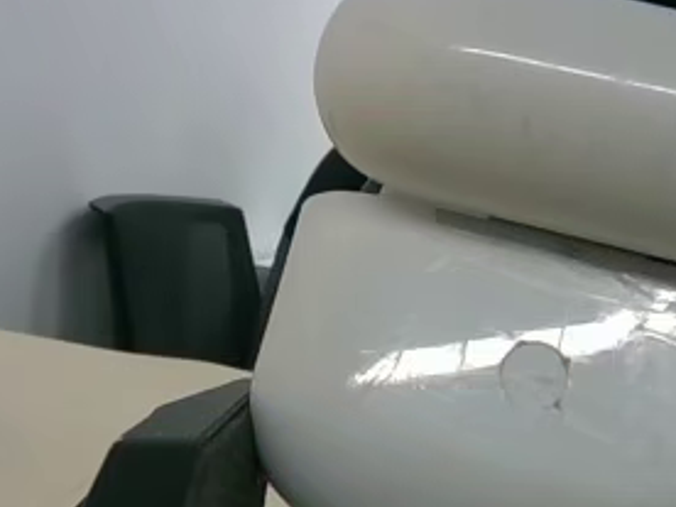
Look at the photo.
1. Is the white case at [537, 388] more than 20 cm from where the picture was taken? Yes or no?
no
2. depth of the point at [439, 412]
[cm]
8.6 cm
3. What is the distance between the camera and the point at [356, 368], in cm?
8.9 cm
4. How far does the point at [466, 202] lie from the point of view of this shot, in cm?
8.9 cm
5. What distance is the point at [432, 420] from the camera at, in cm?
8.6 cm
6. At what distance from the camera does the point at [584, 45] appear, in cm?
8.2 cm
